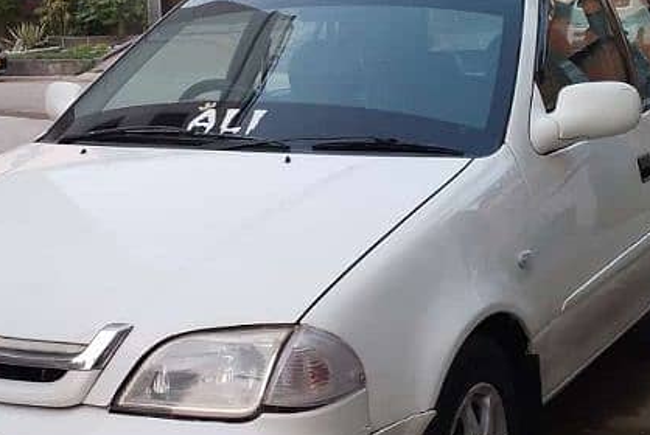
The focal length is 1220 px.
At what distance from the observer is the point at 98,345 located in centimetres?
261

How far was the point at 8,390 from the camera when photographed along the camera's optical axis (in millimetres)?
2648

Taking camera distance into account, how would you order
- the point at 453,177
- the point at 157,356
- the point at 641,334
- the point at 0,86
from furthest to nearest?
the point at 0,86 → the point at 641,334 → the point at 453,177 → the point at 157,356

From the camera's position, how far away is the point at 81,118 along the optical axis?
13.9ft

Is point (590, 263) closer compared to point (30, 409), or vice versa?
point (30, 409)

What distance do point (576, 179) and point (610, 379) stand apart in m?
1.58

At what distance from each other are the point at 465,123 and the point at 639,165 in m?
1.02

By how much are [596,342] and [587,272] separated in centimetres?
33

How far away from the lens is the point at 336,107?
12.3 ft

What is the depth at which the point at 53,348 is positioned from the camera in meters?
2.64

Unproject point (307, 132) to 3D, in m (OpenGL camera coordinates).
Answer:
(-0.05, 0.25, -3.66)

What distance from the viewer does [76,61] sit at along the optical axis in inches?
933

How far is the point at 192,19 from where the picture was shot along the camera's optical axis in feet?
14.8

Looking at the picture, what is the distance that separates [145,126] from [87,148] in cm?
20

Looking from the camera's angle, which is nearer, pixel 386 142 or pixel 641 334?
pixel 386 142

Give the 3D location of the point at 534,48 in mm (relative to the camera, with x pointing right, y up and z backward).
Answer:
(642, 519, -3831)

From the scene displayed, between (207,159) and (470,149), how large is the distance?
754 mm

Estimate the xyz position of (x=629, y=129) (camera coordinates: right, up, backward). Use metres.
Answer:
(0.91, 0.26, -3.76)

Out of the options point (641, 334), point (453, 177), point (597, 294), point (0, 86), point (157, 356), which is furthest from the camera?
point (0, 86)

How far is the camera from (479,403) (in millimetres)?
3140

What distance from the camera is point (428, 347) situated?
9.25 ft

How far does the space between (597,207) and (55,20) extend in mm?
25926
